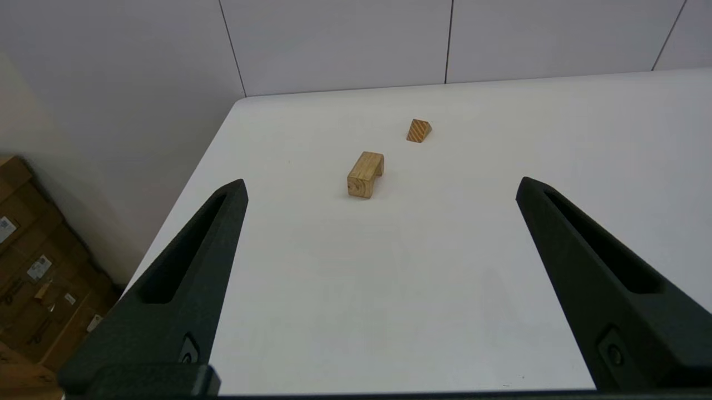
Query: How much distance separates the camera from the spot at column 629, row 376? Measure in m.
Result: About 0.073 m.
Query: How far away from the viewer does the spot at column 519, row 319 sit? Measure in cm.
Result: Its depth is about 31.6 cm.
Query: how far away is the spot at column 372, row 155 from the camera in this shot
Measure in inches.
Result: Roughly 18.5 in from the viewpoint.
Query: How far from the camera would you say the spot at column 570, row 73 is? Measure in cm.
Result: 69.9 cm, roughly.
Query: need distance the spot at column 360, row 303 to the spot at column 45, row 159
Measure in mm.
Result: ~972 mm
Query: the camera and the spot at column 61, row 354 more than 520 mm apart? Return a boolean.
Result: true
